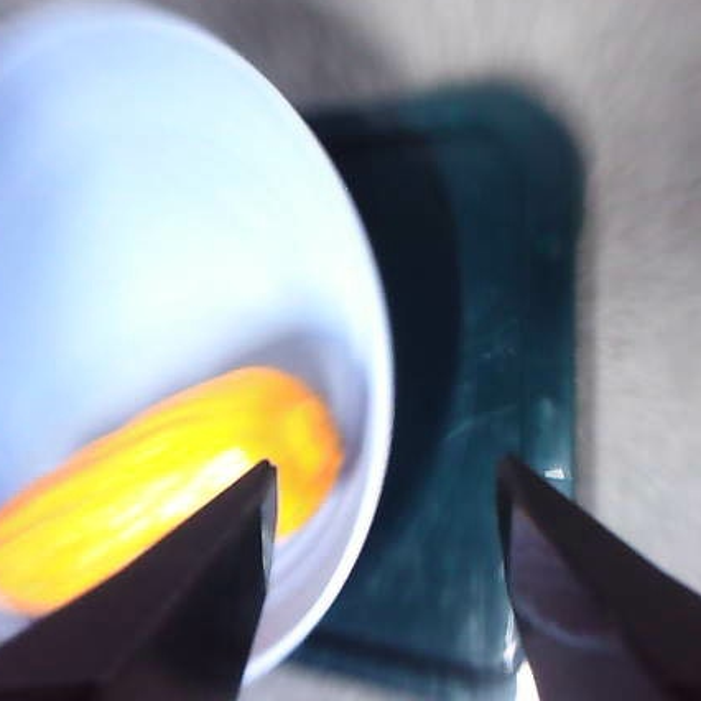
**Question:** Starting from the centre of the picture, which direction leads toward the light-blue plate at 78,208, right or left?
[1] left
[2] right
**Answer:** 1

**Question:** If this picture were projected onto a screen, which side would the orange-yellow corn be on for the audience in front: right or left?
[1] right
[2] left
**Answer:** 2

